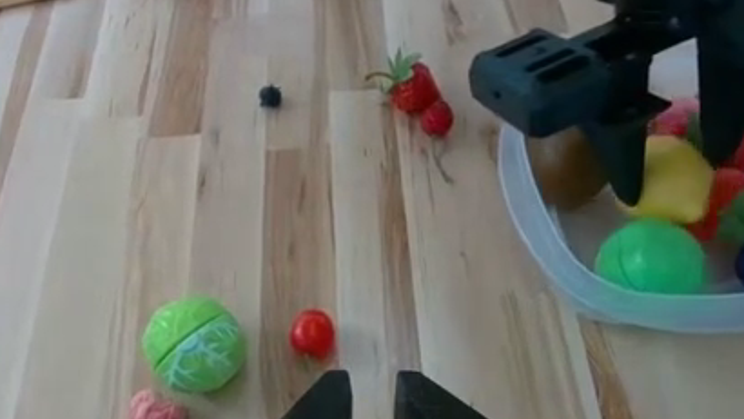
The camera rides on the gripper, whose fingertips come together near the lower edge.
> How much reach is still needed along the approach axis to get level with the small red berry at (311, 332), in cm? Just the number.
18.0
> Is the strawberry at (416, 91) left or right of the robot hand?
right
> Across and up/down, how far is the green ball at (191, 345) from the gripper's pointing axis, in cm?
left 7.6, then down 6.0
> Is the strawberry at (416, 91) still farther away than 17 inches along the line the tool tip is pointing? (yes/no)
No.
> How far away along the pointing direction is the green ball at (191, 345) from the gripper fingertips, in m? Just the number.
0.158
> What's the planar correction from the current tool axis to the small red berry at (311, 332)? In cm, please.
left 2.0, then down 6.3
